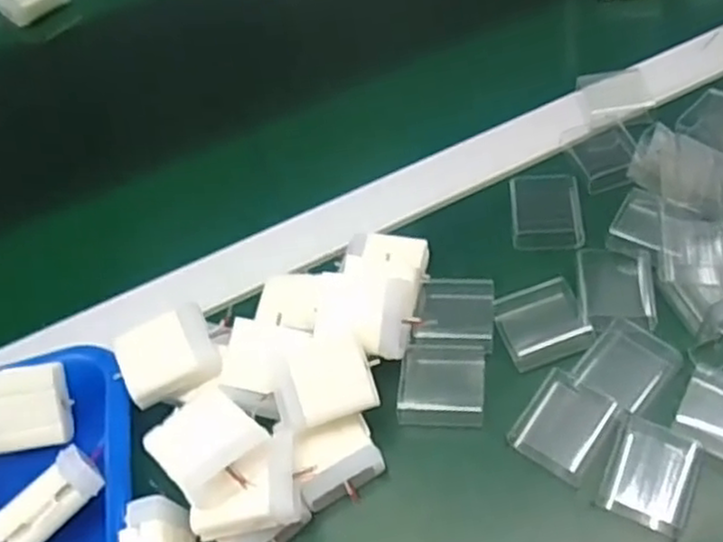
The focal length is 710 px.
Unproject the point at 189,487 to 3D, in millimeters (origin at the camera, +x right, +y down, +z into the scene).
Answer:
(-75, 95, 326)

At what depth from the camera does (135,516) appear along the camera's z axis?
1.105 ft

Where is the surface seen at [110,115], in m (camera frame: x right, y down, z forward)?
(-0.243, -0.153, 0.726)

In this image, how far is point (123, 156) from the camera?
0.74 meters

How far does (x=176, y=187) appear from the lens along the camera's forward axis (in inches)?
30.84

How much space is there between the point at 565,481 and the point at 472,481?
0.150 ft

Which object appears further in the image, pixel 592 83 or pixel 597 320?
pixel 592 83

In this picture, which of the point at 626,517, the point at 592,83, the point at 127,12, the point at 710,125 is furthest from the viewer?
the point at 127,12

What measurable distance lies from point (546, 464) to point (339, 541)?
10.8 cm

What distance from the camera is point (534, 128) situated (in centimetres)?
47.9

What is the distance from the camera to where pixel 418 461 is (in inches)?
14.45

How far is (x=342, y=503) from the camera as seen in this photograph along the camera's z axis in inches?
14.24

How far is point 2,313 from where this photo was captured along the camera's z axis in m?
0.67

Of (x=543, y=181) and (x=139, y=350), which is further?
(x=543, y=181)

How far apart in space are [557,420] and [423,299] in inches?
4.24

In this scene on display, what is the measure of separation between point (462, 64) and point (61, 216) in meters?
0.47

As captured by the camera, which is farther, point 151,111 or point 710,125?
point 151,111

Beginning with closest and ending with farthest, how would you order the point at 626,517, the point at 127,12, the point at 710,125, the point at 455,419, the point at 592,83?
the point at 626,517 < the point at 455,419 < the point at 710,125 < the point at 592,83 < the point at 127,12

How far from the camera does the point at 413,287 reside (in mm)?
384

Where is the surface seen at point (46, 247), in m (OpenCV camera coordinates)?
(-0.290, -0.022, 0.701)

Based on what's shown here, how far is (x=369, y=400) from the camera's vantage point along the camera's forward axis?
35.6cm

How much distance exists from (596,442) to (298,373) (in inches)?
5.94

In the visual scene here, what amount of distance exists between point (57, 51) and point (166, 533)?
511 mm
